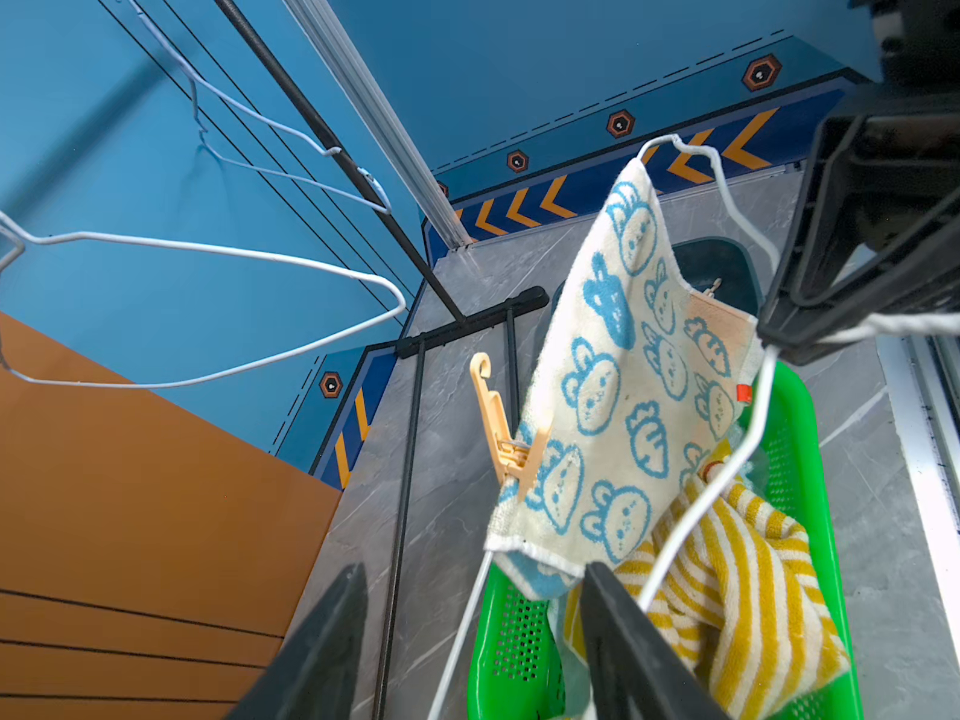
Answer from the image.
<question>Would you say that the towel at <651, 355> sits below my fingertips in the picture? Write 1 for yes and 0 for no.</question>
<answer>0</answer>
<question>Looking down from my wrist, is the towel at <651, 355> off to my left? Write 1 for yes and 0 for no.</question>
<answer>0</answer>
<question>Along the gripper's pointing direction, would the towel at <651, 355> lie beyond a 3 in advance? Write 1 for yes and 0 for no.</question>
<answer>1</answer>
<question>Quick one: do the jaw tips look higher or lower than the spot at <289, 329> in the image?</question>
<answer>lower</answer>
